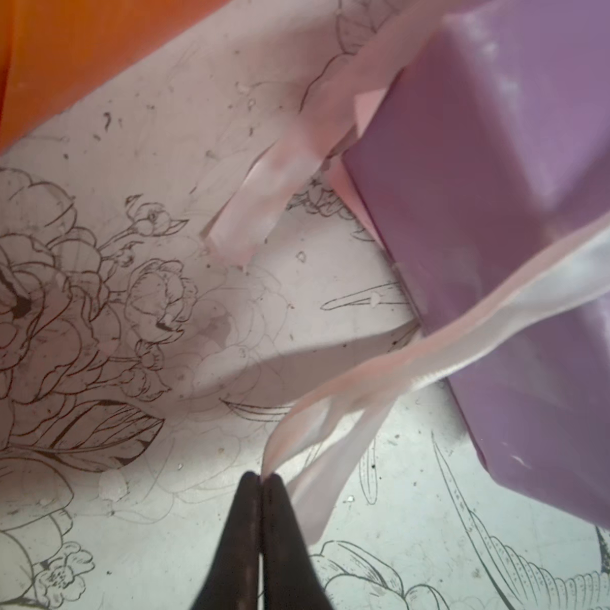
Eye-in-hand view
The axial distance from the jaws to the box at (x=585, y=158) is 17 millimeters.
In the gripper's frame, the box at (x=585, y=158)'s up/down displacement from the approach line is 80 millimeters up.
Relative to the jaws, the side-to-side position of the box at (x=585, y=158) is 70 millimeters right.
